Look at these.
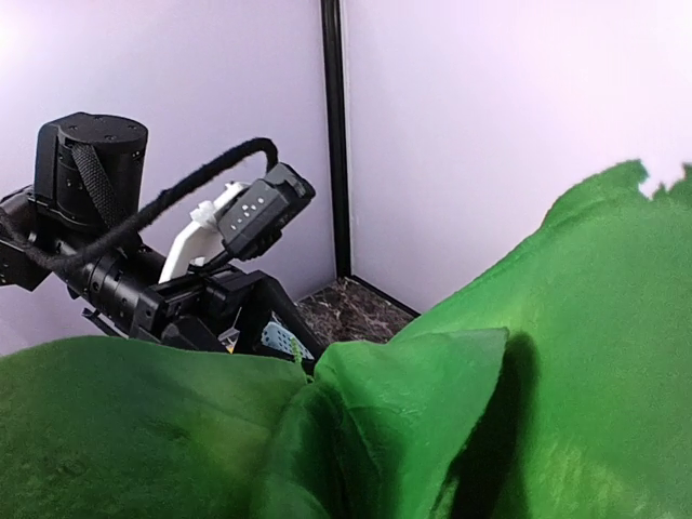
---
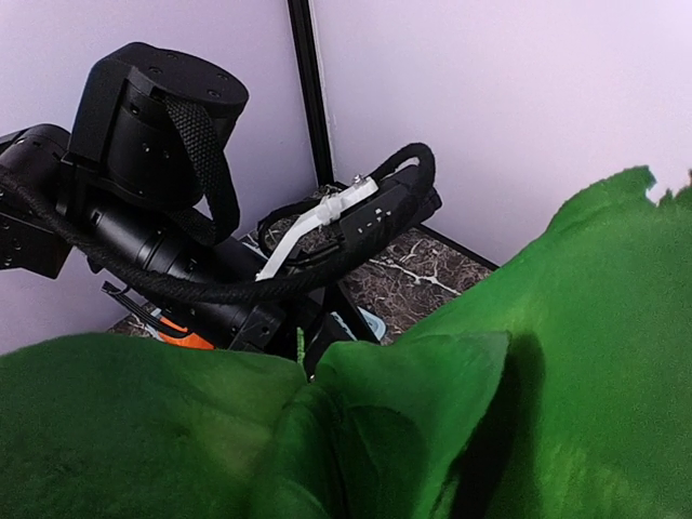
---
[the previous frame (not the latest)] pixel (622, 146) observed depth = 15.1 inches
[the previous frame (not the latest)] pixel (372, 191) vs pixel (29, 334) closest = pixel (29, 334)
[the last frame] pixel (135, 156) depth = 5.3 inches
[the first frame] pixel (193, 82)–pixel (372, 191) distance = 17.6 inches
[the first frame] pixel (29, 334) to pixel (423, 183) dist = 32.5 inches
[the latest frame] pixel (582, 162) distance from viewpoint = 16.2 inches
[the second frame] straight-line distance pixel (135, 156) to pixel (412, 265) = 21.5 inches
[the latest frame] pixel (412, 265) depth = 25.0 inches
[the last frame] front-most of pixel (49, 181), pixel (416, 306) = pixel (49, 181)
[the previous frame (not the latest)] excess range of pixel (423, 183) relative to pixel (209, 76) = 4.3 inches
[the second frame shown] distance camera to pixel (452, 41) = 18.0 inches
